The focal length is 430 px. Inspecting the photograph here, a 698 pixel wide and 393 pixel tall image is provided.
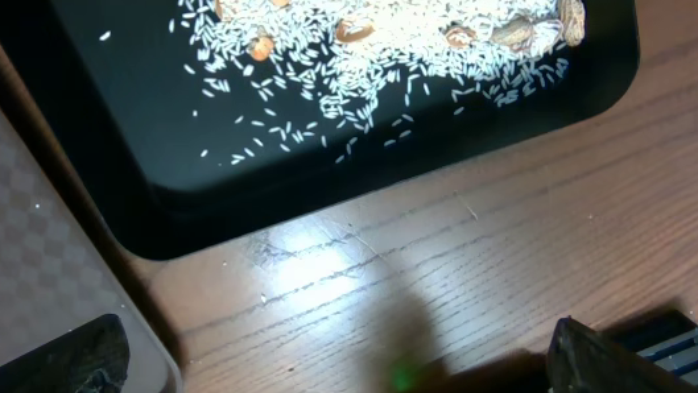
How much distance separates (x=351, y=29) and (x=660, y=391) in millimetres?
200

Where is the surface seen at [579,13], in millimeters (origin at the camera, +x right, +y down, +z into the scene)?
(114, -91, 216)

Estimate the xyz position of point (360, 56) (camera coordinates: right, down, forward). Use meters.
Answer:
(0.006, -0.075, 0.228)

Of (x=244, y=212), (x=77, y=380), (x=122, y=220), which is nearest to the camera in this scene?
(x=77, y=380)

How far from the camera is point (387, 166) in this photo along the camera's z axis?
0.789ft

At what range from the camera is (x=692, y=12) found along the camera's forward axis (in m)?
0.232

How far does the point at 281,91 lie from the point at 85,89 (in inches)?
4.16

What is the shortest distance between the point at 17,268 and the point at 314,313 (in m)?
0.193

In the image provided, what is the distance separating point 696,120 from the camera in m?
0.253

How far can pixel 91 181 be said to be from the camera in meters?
0.212

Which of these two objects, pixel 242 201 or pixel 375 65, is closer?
pixel 375 65

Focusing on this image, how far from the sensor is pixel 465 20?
224mm

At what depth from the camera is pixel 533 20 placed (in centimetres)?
22.5

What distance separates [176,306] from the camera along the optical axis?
0.280 m

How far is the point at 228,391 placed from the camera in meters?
0.307

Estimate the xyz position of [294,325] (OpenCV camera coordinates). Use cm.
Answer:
(-3.7, 8.8, 29.0)

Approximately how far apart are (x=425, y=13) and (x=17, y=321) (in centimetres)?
32.0

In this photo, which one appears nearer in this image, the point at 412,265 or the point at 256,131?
the point at 256,131

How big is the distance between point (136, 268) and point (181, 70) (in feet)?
0.426

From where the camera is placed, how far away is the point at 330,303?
28.5cm

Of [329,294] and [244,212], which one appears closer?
[244,212]

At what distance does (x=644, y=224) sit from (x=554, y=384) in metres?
0.232

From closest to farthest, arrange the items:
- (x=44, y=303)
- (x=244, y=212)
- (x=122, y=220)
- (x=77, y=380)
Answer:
(x=77, y=380) → (x=122, y=220) → (x=244, y=212) → (x=44, y=303)
